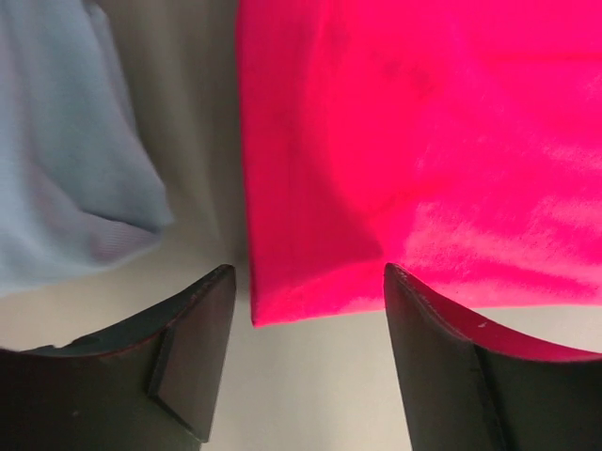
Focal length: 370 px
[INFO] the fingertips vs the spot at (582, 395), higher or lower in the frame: higher
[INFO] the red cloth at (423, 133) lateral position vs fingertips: 4cm right
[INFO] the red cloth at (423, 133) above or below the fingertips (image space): above
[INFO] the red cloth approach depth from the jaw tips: 3cm
